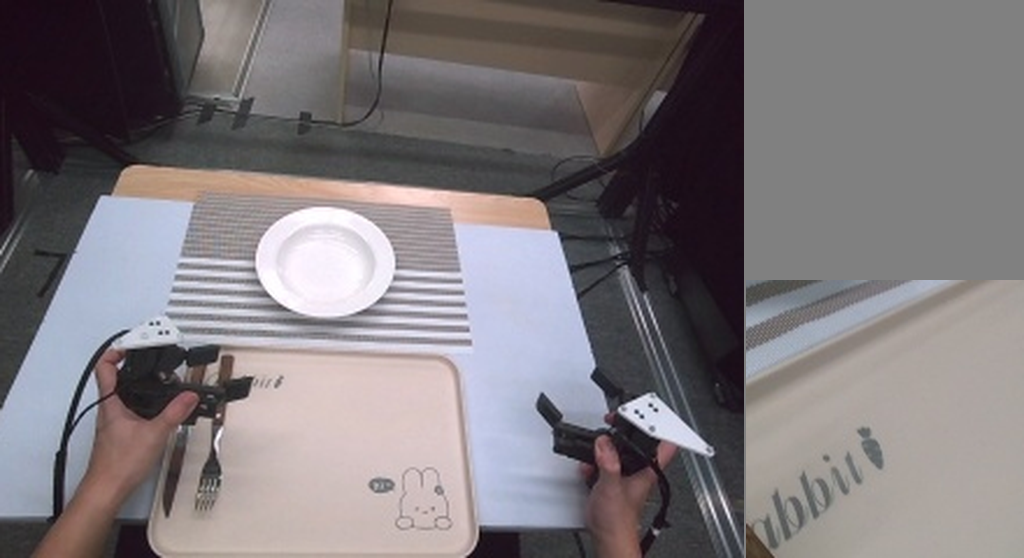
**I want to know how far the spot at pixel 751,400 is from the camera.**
~6.8 inches

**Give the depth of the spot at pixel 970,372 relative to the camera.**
~9.6 inches

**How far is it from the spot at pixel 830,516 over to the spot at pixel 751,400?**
~2.2 inches

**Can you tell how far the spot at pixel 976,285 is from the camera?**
~11.5 inches

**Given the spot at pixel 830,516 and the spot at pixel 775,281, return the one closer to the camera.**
the spot at pixel 830,516

